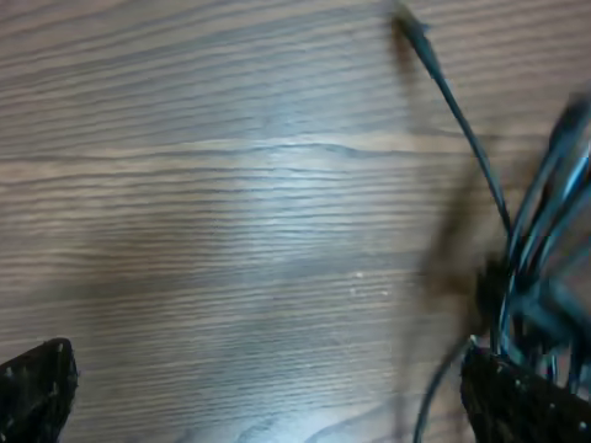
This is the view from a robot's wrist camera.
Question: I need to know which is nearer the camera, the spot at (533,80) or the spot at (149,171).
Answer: the spot at (149,171)

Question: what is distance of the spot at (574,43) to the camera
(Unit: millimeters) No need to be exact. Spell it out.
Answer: two hundred sixty-two millimetres

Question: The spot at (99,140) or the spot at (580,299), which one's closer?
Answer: the spot at (99,140)

